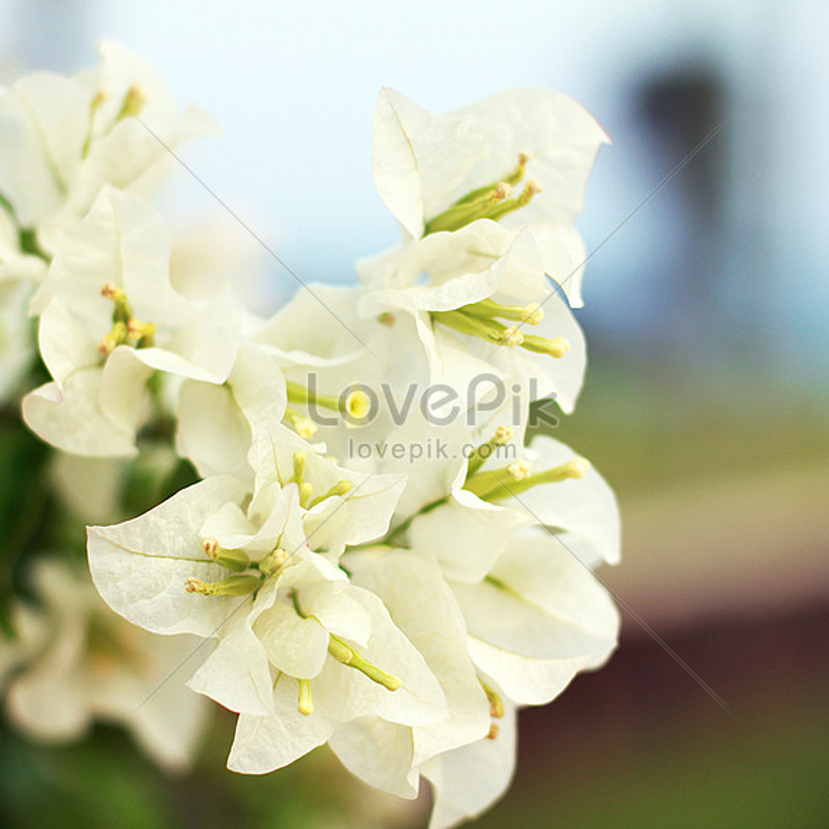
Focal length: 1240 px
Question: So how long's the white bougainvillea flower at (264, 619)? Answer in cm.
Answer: 5.5

